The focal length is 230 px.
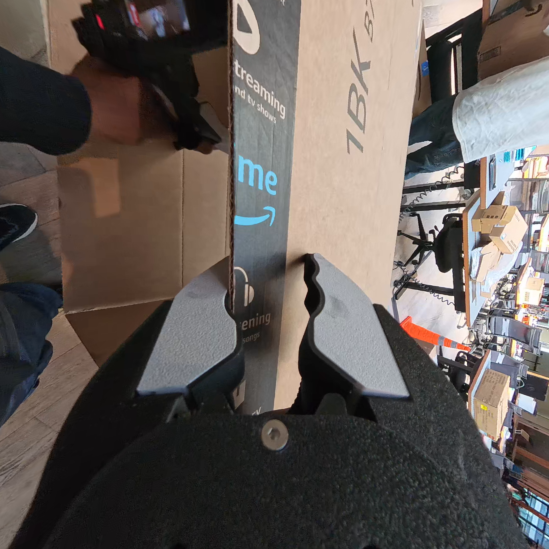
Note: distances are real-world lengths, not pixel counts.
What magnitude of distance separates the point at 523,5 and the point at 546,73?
1.532 feet

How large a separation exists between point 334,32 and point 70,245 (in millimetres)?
537

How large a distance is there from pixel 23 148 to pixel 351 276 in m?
1.317

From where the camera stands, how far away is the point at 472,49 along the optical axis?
1.319 m

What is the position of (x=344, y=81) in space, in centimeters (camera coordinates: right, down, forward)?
(4.4, -11.9, 14.2)

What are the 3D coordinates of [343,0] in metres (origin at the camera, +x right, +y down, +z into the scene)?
(0.039, -0.155, 0.130)

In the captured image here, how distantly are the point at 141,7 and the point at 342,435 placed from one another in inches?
11.11

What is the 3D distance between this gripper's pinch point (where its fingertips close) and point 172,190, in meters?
0.473

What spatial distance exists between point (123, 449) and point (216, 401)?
21 mm

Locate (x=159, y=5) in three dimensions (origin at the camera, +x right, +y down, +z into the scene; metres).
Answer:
(-0.084, -0.196, 0.168)

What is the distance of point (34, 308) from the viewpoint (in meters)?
0.513

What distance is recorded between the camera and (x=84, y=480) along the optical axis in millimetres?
46

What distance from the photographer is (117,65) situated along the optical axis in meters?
0.197

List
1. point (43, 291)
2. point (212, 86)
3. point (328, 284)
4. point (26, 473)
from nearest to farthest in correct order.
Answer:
point (328, 284) → point (212, 86) → point (43, 291) → point (26, 473)

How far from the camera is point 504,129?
1.085m

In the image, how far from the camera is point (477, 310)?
2.287 meters

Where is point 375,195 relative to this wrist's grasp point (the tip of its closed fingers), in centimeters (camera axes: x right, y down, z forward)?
(8.9, -6.0, 5.8)

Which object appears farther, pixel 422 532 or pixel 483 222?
pixel 483 222

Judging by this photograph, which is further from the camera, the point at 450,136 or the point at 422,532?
the point at 450,136

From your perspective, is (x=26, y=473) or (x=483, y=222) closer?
(x=26, y=473)

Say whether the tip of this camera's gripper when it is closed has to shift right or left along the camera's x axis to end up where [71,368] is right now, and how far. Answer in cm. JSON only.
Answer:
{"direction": "left", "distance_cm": 93.2}

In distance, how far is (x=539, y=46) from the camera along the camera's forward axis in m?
1.077

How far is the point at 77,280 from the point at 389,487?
0.595m

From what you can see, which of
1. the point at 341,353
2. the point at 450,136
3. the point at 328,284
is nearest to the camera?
the point at 341,353

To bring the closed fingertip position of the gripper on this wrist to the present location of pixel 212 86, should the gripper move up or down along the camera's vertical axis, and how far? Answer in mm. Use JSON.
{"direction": "up", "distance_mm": 352}

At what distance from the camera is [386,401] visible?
60 mm

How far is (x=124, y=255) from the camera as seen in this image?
0.493 m
